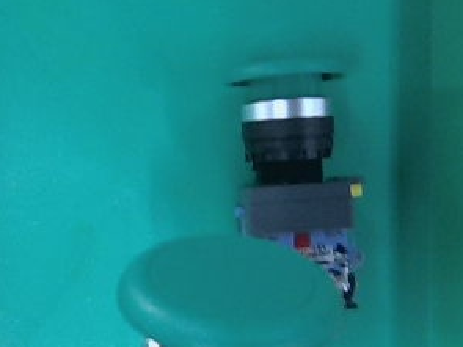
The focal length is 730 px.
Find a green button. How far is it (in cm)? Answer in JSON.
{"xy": [220, 299], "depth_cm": 12.2}
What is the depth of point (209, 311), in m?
0.12
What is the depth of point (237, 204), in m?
0.25
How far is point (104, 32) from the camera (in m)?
0.26
